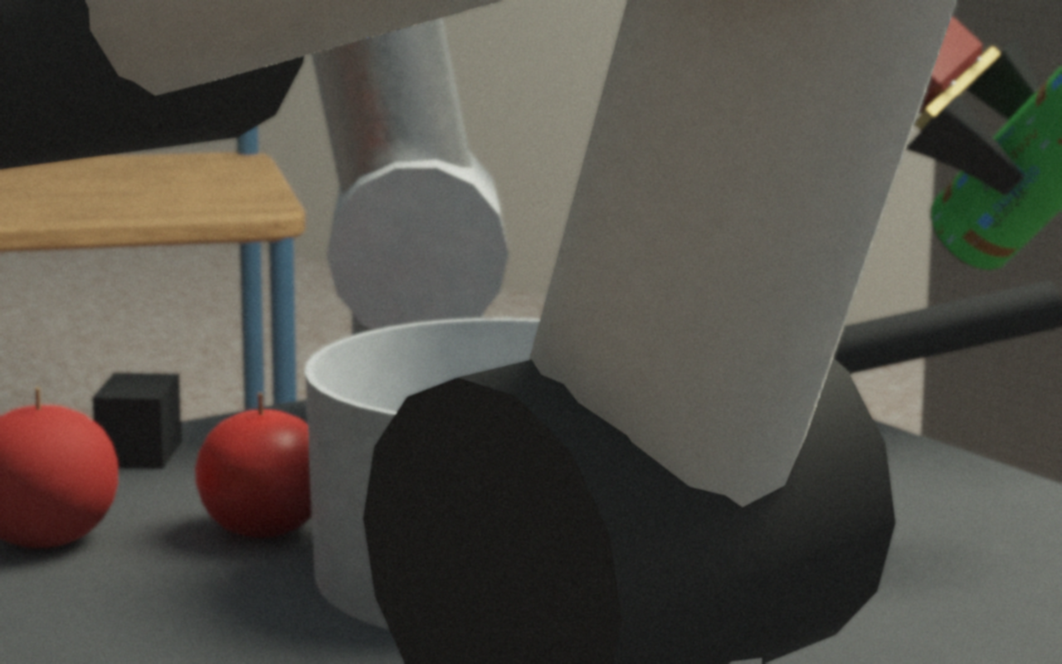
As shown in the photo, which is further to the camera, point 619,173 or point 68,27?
point 68,27

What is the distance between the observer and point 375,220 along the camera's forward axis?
114.1cm

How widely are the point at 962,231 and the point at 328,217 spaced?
3154 mm

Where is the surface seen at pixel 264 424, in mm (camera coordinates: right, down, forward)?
(-122, 42, 1024)

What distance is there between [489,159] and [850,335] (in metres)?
3.11

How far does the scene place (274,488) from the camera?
1012mm

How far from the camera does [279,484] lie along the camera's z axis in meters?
1.01

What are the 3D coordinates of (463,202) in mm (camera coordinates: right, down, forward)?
(-34, -66, 1141)

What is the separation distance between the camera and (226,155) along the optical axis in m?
2.83

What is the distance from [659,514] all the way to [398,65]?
618 millimetres

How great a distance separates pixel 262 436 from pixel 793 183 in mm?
531

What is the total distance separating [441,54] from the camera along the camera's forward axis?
1.16 meters

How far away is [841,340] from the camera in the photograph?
3.238 ft

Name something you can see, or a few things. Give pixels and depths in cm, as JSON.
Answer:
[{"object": "block", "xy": [140, 417], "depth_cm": 113.2}]

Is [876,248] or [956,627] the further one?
[876,248]

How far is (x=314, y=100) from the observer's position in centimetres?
426.5

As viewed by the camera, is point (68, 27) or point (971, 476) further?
point (971, 476)

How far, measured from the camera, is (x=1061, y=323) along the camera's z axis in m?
1.00
